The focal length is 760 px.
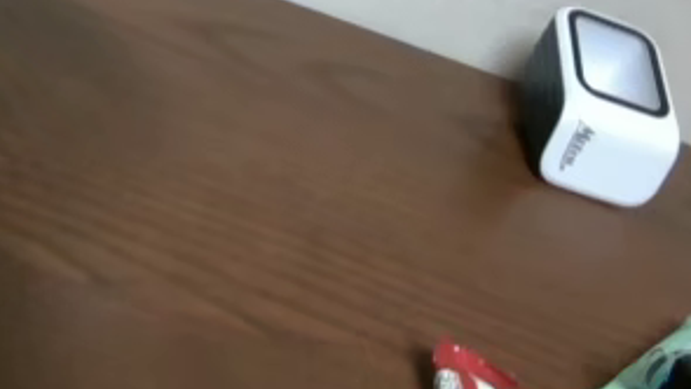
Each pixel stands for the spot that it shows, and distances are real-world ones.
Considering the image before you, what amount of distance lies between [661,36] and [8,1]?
0.487 meters

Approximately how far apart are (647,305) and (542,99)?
0.523 ft

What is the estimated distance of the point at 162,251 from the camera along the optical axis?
33.8 centimetres

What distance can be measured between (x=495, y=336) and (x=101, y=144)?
0.216m

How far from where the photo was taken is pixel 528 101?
22.48 inches

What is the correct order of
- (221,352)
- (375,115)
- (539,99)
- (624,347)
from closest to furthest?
(221,352) → (624,347) → (375,115) → (539,99)

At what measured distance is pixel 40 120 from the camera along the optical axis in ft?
1.220

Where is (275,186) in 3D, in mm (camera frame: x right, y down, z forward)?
(-38, -5, 405)

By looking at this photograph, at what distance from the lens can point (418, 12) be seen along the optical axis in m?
0.599

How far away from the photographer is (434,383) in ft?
1.063

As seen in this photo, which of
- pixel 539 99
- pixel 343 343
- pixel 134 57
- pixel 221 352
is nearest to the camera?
pixel 221 352

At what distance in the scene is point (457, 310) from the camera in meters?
0.387

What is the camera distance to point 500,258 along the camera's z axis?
432mm

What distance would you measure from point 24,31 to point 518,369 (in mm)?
325

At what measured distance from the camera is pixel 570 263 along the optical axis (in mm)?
455

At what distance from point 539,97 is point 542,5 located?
9.5cm

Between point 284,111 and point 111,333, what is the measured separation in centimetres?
20.6

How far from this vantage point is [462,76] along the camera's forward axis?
1.968 feet

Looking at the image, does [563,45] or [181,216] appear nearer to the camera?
[181,216]

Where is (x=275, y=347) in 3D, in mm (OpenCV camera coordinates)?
(-30, 63, 322)

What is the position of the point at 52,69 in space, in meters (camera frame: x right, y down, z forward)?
(-0.163, -0.069, 0.407)

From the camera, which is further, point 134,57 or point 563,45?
point 563,45

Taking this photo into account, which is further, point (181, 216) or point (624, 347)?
point (624, 347)
